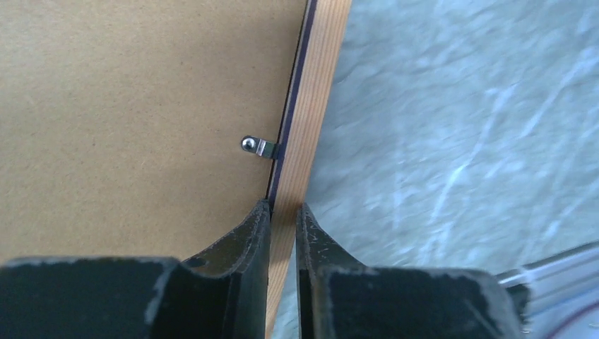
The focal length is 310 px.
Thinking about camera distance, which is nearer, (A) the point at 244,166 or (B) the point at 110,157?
(B) the point at 110,157

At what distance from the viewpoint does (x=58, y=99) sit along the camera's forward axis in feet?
0.391

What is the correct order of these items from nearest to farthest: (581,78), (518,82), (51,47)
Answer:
(51,47) → (518,82) → (581,78)

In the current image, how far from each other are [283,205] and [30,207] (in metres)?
0.107

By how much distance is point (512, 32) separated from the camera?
0.667 feet

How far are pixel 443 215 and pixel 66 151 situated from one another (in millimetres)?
239

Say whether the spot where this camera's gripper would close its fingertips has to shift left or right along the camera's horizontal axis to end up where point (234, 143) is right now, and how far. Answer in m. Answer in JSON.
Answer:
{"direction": "left", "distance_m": 0.026}

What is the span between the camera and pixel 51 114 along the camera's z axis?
0.120m

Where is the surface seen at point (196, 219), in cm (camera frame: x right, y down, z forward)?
(-5.2, 2.4, 15.5)

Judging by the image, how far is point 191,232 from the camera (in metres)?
0.156

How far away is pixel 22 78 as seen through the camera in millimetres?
113

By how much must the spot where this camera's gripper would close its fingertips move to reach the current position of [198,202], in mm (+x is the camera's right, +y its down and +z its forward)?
(-44, -2, 3)

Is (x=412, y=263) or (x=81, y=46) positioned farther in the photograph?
(x=412, y=263)

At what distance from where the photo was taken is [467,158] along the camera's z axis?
22.5cm

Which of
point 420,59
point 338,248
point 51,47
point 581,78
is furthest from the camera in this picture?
point 581,78

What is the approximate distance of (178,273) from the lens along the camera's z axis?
34mm

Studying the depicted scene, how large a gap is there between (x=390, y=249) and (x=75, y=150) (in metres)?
0.201

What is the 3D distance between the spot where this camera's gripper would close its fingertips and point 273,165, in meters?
0.023

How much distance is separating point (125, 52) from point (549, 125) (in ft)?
0.999

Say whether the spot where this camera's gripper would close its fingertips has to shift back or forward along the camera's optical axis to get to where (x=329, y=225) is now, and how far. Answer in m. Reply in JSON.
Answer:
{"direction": "forward", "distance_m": 0.048}

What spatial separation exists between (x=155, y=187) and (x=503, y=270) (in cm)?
32.0

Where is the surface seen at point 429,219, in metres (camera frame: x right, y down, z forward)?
(0.100, 0.036, 0.230)

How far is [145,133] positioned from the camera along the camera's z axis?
0.134 meters

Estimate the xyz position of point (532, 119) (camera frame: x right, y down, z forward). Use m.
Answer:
(0.186, -0.041, 0.239)

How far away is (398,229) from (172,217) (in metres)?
0.154

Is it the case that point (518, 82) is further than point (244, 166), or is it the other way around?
point (518, 82)

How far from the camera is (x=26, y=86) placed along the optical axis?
0.114m
